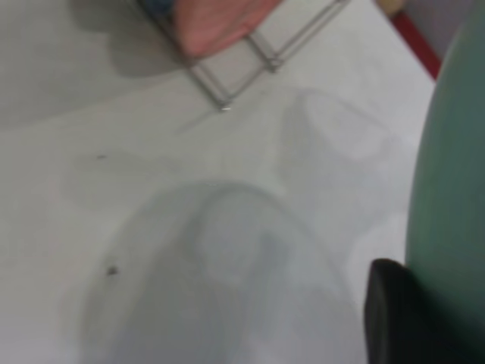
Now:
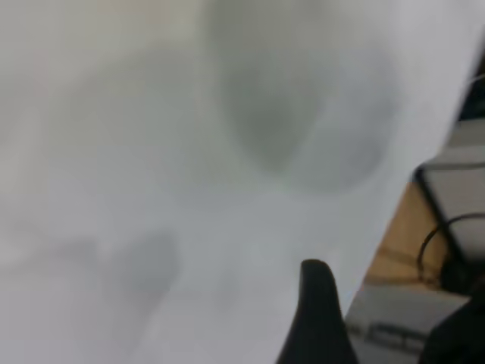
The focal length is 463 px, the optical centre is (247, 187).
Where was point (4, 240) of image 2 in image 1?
out of view
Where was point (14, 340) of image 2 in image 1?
out of view
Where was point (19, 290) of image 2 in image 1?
out of view
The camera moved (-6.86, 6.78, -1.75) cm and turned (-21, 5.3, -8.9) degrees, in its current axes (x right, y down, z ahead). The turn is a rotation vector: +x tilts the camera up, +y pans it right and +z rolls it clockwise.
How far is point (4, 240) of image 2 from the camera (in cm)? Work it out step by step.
Match in image 1: out of view, so can't triangulate
Depth ≈ 17.0 cm
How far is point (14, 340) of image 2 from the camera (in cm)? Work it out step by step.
Match in image 1: out of view, so can't triangulate
Depth ≈ 17.1 cm
